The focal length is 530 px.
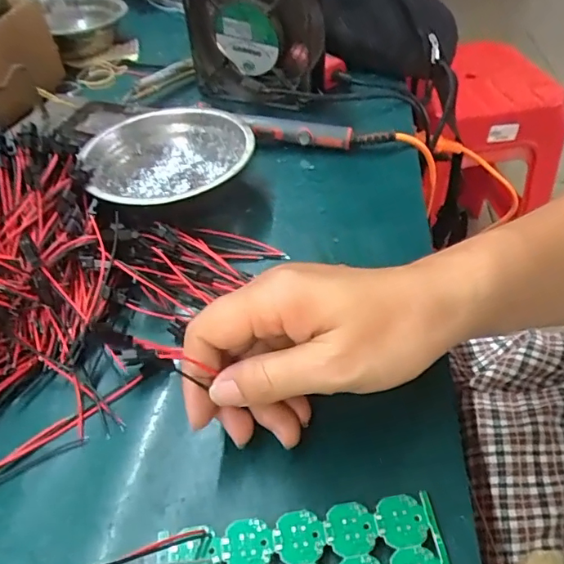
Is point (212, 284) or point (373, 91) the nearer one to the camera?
point (212, 284)

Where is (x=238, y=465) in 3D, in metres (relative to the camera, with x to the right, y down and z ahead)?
(-0.021, 0.089, 0.256)

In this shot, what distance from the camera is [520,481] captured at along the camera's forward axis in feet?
1.013

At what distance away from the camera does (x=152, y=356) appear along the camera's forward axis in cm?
28.7

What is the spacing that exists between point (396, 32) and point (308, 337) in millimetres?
381

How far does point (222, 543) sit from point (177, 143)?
30.7 cm

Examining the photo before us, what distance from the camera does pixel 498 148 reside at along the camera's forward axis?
3.138 feet

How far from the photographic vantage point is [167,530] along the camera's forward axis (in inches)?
9.14

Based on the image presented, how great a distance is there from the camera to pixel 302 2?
42.8cm

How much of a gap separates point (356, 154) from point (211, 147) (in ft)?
0.391

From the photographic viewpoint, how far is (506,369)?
355 mm

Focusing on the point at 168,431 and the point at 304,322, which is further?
the point at 168,431

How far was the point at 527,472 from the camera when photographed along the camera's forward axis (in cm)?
31.0

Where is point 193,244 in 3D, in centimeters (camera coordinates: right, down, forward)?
(-5.9, -2.5, 35.0)

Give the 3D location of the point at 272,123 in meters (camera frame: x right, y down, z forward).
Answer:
(-0.008, -0.131, 0.435)

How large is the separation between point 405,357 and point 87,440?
166 millimetres

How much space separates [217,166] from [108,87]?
0.195 metres

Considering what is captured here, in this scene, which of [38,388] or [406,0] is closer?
[38,388]

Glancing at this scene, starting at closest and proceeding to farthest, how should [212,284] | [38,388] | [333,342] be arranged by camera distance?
[333,342], [38,388], [212,284]

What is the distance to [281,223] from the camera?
1.249 feet

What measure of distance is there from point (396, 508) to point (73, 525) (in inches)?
5.72

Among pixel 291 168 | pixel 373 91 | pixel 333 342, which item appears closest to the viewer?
pixel 333 342

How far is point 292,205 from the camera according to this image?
39.1 cm
